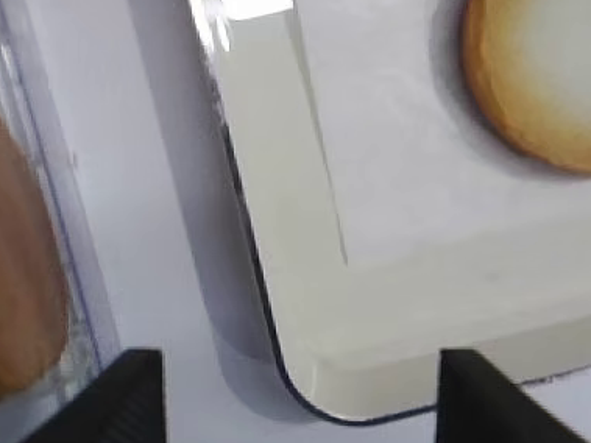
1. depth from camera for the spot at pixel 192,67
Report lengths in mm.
Roughly 261 millimetres.
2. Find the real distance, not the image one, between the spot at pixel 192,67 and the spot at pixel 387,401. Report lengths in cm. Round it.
Approximately 13 centimetres.
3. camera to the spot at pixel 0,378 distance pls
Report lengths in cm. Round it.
Estimated at 19 centimetres.
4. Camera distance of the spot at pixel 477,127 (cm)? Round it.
I'd say 27 centimetres.
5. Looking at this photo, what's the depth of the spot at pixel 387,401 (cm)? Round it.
The spot at pixel 387,401 sits about 27 centimetres away.
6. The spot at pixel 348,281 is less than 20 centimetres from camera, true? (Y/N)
N.
